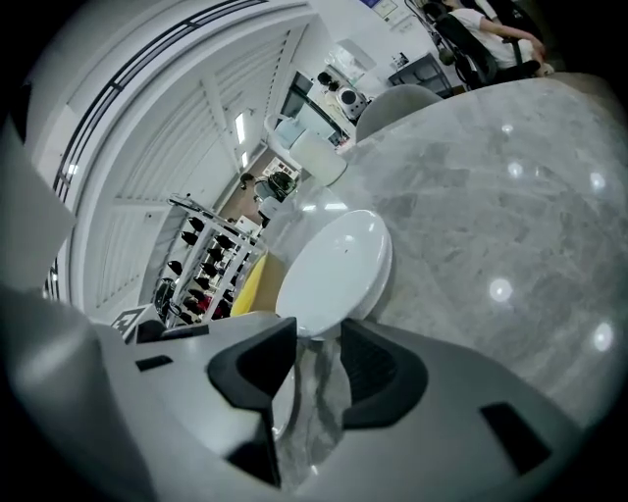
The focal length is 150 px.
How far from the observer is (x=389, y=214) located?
14.8cm

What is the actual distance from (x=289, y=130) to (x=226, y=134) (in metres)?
3.798

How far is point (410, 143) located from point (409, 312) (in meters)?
0.236

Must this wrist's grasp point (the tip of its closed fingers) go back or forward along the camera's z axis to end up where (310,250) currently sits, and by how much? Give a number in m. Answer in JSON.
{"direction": "forward", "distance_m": 0.068}

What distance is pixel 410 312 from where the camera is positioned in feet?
0.277

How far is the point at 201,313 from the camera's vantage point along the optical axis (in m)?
1.739

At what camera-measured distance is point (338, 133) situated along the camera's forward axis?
135.01 inches

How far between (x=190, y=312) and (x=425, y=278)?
8.909 ft

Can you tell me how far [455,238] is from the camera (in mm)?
82

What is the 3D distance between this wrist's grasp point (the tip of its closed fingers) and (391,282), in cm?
6.8

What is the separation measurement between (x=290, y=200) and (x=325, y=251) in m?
0.604

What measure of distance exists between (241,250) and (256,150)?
418.0cm

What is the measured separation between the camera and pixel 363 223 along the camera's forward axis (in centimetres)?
13.3

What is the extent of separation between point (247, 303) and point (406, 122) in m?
0.469

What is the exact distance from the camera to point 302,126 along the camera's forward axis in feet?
0.897

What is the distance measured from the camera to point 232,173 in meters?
4.032

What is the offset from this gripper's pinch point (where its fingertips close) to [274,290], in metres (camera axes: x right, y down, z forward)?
(-0.070, 0.022, 0.137)

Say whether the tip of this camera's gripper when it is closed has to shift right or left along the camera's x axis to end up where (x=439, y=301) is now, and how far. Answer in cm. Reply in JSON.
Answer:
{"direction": "right", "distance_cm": 8.1}

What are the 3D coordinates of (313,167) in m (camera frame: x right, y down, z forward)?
(-0.013, -0.187, 0.322)

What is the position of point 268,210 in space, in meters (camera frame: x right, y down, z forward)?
(-0.657, -0.474, 1.827)

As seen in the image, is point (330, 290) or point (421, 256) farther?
point (330, 290)

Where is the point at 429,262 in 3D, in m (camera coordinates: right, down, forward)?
(0.078, 0.011, 0.091)

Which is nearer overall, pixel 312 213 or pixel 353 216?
pixel 353 216

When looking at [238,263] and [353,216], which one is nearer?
[353,216]

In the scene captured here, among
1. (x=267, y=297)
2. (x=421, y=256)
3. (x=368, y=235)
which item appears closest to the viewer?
(x=421, y=256)

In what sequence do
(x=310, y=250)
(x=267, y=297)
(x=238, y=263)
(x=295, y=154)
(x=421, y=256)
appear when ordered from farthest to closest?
(x=238, y=263)
(x=295, y=154)
(x=267, y=297)
(x=310, y=250)
(x=421, y=256)

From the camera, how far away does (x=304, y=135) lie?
0.906 feet
